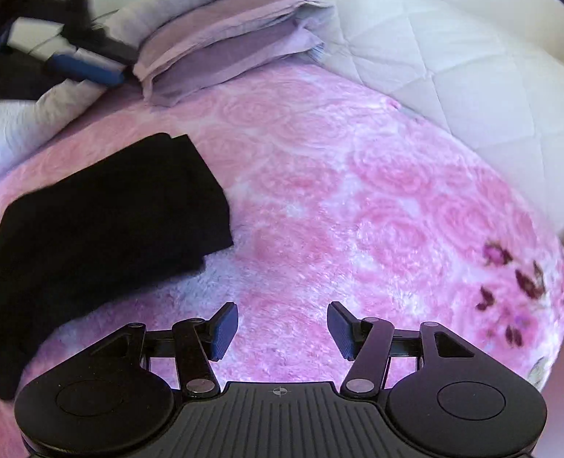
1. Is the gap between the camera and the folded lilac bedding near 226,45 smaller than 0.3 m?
No
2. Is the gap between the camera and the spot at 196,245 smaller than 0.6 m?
Yes
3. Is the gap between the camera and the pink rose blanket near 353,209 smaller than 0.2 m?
No
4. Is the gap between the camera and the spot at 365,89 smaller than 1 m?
Yes
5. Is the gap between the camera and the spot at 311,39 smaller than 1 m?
Yes
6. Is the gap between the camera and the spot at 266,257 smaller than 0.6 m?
Yes
